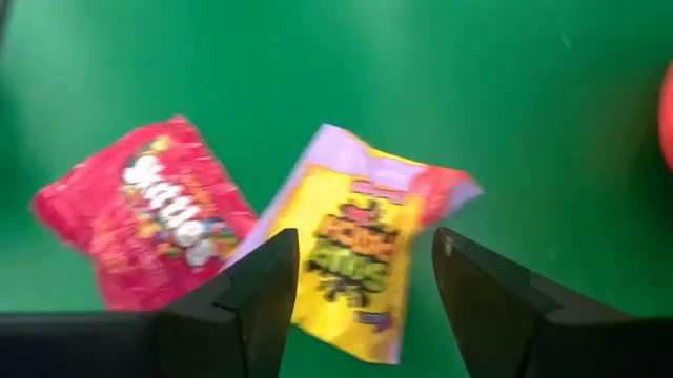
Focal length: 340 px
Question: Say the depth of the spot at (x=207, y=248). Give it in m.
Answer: About 0.126m from the camera.

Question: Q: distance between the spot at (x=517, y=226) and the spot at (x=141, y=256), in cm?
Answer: Estimated: 14.8cm.

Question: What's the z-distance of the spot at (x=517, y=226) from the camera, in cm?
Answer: About 14.2cm from the camera.

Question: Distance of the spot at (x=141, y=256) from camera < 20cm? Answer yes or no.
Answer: yes

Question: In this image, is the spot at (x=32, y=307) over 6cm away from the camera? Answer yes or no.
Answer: yes

